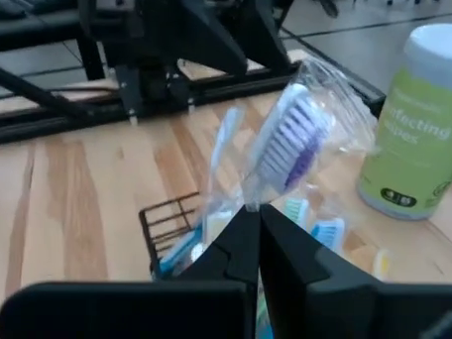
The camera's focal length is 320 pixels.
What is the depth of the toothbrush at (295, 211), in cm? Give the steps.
Physical size ≈ 1.6 cm
Edges: (283, 208), (307, 214)
Size in the image = √((307 - 283)² + (214 - 208)²) = 25 px
Depth = focal length · physical size / size in the image = 320 · 1.6 / 25 = 20.5 cm
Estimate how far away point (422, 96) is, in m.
0.319
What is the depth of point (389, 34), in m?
3.408
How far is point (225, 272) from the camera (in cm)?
6.2
